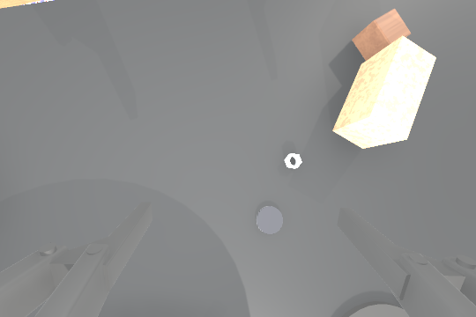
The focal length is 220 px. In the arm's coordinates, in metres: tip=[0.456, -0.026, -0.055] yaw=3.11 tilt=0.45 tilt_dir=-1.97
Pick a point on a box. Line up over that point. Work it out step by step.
Box: pixel (385, 95)
Going straight down, the gripper lands at: (229, 206)
Error right in the picture ≈ 0.089 m
Error up in the picture ≈ 0.072 m
Picture right, in the arm's axes = (cos(yaw), sin(yaw)) = (cos(3.11), sin(3.11)) = (-1.000, 0.032)
Picture up, in the arm's axes = (-sin(yaw), cos(yaw)) = (-0.032, -1.000)
Move = error right × picture right + error up × picture up = 0.089 × (-1.000, 0.032) + 0.072 × (-0.032, -1.000) = (-0.091, -0.069) m
New position = tip + move = (0.456, -0.026) + (-0.091, -0.069) = (0.365, -0.095) m
Length of the move = √((-0.091)² + (-0.069)²) = 0.114 m
Lined up before moving (within 0.02 m)? 0.114 ≥ 0.02, so no
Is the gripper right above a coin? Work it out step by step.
Coin: pixel (269, 219)
Going straight down, the gripper lands at: (229, 206)
Error right in the picture ≈ 0.027 m
Error up in the picture ≈ -0.008 m
Picture right, in the arm's axes = (cos(yaw), sin(yaw)) = (cos(3.11), sin(3.11)) = (-1.000, 0.032)
Picture up, in the arm's axes = (-sin(yaw), cos(yaw)) = (-0.032, -1.000)
Move = error right × picture right + error up × picture up = 0.027 × (-1.000, 0.032) + (-0.008) × (-0.032, -1.000) = (-0.027, 0.009) m
New position = tip + move = (0.456, -0.026) + (-0.027, 0.009) = (0.429, -0.017) m
Length of the move = √((-0.027)² + 0.009²) = 0.028 m
Lined up (within 0.02 m)? 0.028 ≥ 0.02, so no
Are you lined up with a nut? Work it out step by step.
Nut: pixel (297, 160)
Going straight down, the gripper lands at: (229, 206)
Error right in the picture ≈ 0.047 m
Error up in the picture ≈ 0.033 m
Picture right, in the arm's axes = (cos(yaw), sin(yaw)) = (cos(3.11), sin(3.11)) = (-1.000, 0.032)
Picture up, in the arm's axes = (-sin(yaw), cos(yaw)) = (-0.032, -1.000)
Move = error right × picture right + error up × picture up = 0.047 × (-1.000, 0.032) + 0.033 × (-0.032, -1.000) = (-0.048, -0.031) m
New position = tip + move = (0.456, -0.026) + (-0.048, -0.031) = (0.408, -0.057) m
Length of the move = √((-0.048)² + (-0.031)²) = 0.057 m
Lined up (within 0.02 m)? 0.057 ≥ 0.02, so no
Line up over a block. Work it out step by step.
Block: pixel (380, 33)
Going straight down, the gripper lands at: (229, 206)
Error right in the picture ≈ 0.103 m
Error up in the picture ≈ 0.126 m
Picture right, in the arm's axes = (cos(yaw), sin(yaw)) = (cos(3.11), sin(3.11)) = (-1.000, 0.032)
Picture up, in the arm's axes = (-sin(yaw), cos(yaw)) = (-0.032, -1.000)
Move = error right × picture right + error up × picture up = 0.103 × (-1.000, 0.032) + 0.126 × (-0.032, -1.000) = (-0.107, -0.123) m
New position = tip + move = (0.456, -0.026) + (-0.107, -0.123) = (0.349, -0.149) m
Length of the move = √((-0.107)² + (-0.123)²) = 0.163 m
Lined up before moving (within 0.02 m)? 0.163 ≥ 0.02, so no
